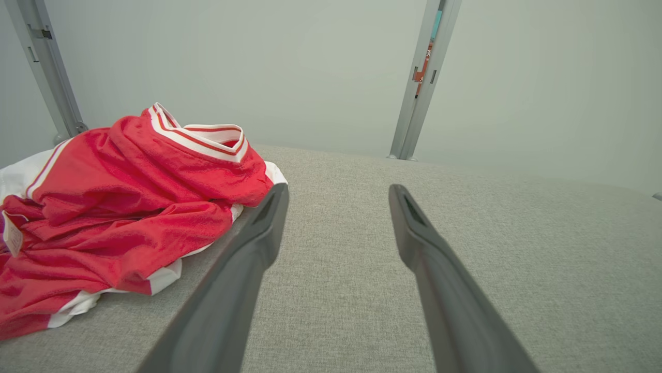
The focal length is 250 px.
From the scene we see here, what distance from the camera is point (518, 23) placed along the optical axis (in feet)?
1.976

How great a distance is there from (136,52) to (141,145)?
2.087 ft

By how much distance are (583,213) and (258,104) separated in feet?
2.437

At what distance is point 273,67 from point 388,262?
0.605m

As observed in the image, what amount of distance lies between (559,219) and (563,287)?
0.479ft

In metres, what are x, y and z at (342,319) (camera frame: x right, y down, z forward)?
(0.010, 0.116, 0.205)

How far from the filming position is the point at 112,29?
24.88 inches

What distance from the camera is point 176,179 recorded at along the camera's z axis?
23.9cm

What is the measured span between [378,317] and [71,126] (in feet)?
3.368

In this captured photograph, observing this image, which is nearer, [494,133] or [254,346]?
[254,346]

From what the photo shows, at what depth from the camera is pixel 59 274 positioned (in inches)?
7.38

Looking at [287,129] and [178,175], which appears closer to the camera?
[178,175]

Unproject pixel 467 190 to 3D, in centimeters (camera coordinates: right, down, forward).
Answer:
(21.7, 2.0, 39.5)

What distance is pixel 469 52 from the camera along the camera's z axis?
0.641 metres

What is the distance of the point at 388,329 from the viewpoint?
0.661 feet

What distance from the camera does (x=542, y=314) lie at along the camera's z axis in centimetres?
22.3

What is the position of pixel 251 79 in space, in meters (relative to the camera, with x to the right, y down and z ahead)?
(-0.217, -0.272, 0.691)

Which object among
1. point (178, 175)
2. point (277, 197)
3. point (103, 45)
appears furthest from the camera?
point (103, 45)

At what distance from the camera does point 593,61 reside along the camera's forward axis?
25.02 inches

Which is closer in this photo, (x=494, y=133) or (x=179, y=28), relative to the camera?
(x=179, y=28)

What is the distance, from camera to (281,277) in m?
0.229

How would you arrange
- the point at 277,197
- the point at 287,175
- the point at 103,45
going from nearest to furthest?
1. the point at 277,197
2. the point at 287,175
3. the point at 103,45

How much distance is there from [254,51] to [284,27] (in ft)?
0.322
